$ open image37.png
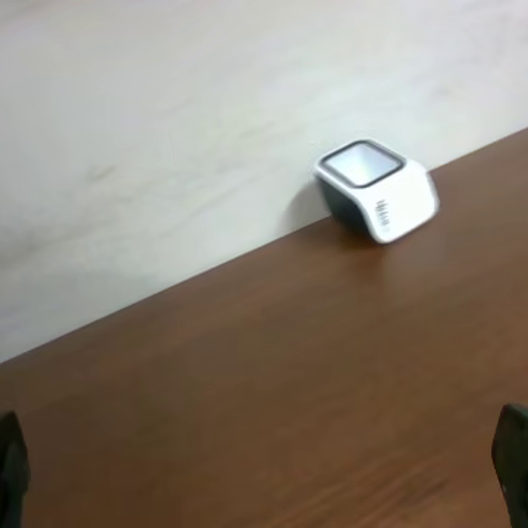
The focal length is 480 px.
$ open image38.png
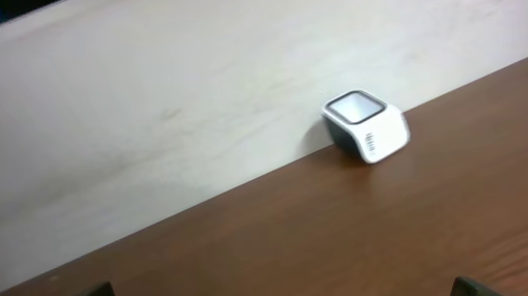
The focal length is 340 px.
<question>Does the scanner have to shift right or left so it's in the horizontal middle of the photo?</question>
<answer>left</answer>
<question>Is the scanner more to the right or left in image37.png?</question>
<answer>right</answer>
